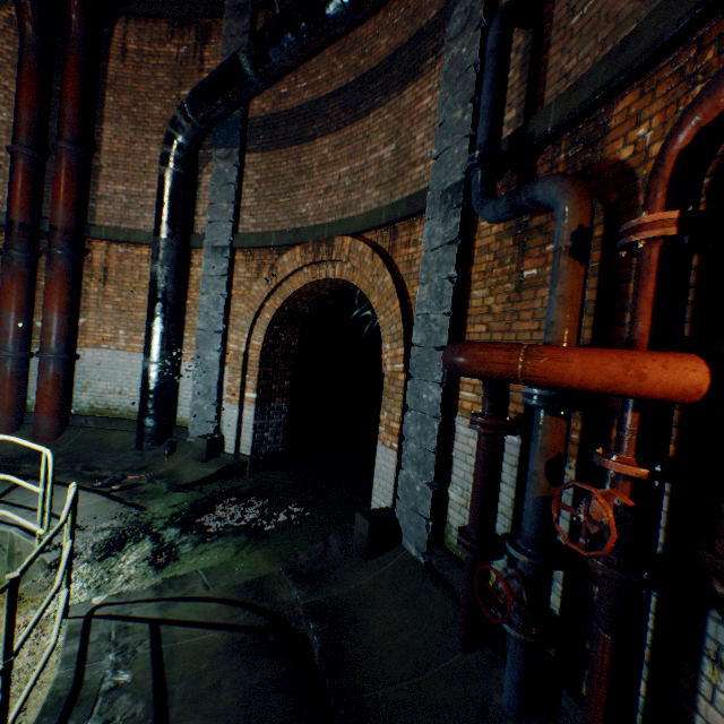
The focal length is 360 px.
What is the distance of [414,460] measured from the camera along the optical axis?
4.30m

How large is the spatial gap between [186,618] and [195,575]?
0.79m

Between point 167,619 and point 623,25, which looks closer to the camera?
point 623,25

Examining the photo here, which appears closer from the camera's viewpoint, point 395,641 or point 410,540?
point 395,641

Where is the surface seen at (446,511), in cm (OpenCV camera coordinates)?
(94, 167, 402)

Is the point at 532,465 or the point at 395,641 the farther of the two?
the point at 395,641

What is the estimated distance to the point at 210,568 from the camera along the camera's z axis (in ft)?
14.5

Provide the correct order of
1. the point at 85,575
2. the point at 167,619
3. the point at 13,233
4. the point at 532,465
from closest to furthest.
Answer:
1. the point at 532,465
2. the point at 167,619
3. the point at 85,575
4. the point at 13,233

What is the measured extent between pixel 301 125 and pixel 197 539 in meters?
7.49

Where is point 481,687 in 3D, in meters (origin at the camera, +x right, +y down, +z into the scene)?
(0.89, 2.42, 2.69)

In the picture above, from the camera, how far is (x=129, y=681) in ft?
9.25

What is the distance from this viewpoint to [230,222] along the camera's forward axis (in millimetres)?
7543

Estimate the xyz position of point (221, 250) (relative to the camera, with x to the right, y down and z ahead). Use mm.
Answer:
(-2961, -2342, 7609)

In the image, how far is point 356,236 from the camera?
19.7ft

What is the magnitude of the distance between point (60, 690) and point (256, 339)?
559 cm

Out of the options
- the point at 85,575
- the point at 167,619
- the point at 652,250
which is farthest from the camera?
the point at 85,575

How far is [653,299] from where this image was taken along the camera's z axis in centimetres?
174

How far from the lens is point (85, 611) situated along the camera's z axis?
11.6ft

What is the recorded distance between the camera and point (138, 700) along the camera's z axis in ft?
8.79

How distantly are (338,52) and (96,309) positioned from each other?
23.9 feet

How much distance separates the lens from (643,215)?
1.74 meters

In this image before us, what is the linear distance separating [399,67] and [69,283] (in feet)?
24.8

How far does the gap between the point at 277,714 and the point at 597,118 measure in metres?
4.97
